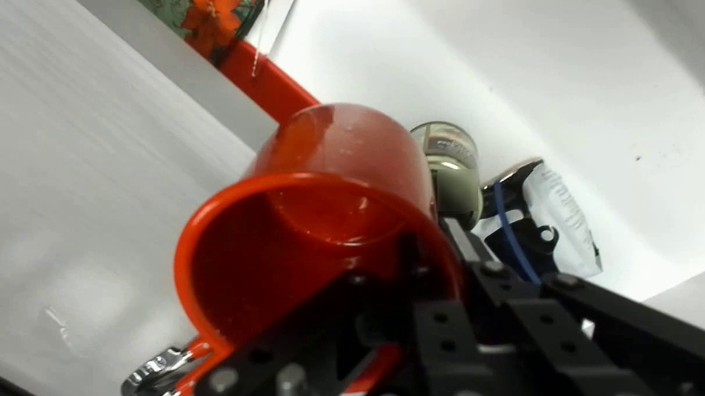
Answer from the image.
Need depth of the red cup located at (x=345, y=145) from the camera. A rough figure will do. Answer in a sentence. The red cup located at (x=345, y=145) sits about 0.13m away.
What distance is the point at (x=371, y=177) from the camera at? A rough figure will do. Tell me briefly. 0.11m or so.
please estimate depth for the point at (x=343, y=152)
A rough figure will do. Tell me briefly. Around 0.12m.
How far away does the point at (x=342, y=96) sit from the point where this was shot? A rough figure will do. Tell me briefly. Around 0.38m.
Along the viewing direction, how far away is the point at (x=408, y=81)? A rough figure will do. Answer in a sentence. I'd estimate 0.36m.
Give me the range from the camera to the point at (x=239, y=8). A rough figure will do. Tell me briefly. Approximately 0.37m.
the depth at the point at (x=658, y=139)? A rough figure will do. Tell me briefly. Depth: 0.34m.
